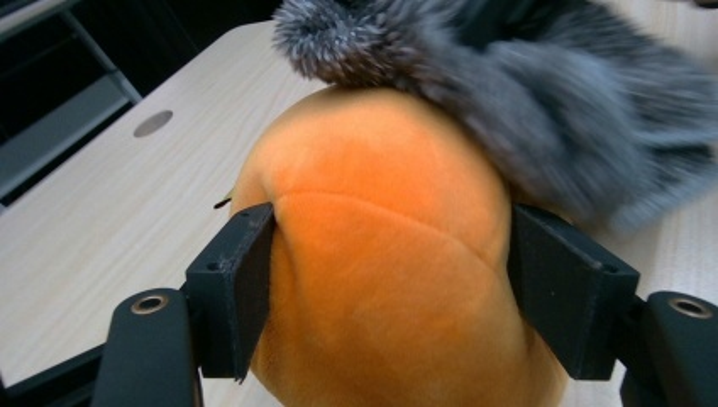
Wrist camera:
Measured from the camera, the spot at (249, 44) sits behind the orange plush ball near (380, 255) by 42.7 cm.
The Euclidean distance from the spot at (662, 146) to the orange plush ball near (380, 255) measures 8.8 cm.
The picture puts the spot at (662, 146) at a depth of 10.2 cm.
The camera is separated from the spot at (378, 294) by 7.8 cm.
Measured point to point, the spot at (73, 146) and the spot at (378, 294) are 223.7 cm apart.
